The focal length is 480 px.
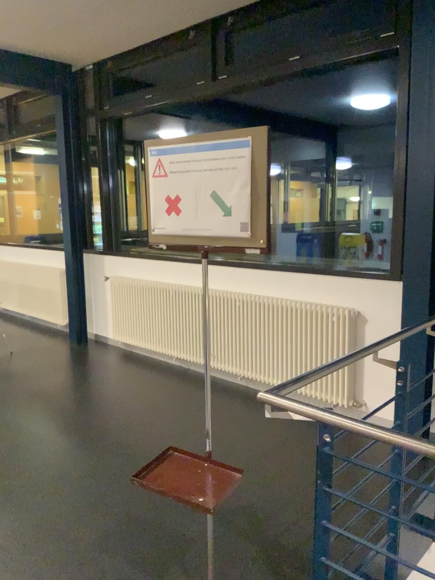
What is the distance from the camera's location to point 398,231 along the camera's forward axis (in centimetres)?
331

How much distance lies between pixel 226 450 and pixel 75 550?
1171mm

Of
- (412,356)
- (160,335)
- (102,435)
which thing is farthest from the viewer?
(160,335)

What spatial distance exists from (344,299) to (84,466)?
2134 millimetres

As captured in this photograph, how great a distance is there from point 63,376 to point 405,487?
3259mm

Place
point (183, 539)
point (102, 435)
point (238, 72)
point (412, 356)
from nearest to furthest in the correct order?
point (412, 356) < point (183, 539) < point (102, 435) < point (238, 72)

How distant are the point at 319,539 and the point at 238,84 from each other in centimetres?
359

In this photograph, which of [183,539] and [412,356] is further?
[183,539]

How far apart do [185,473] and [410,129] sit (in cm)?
239

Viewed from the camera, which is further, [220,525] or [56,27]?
[56,27]

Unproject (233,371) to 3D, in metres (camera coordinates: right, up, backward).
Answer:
(0.15, -0.79, -4.35)

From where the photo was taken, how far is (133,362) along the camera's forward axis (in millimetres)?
4945

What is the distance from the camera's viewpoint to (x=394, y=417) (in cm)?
210

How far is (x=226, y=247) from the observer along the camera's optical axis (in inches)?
61.7

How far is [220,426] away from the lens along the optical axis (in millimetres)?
3525

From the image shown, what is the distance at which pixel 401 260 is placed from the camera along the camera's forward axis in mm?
3311

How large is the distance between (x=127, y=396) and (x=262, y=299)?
4.62ft

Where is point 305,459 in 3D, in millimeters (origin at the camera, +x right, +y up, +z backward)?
(558, -1101, -3021)

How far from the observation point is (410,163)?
3.03m

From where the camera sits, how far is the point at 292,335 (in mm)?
3875

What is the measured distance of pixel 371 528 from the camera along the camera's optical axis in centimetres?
213

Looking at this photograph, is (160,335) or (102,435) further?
(160,335)

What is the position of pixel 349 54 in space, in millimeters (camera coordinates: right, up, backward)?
(937, 1623, -3426)
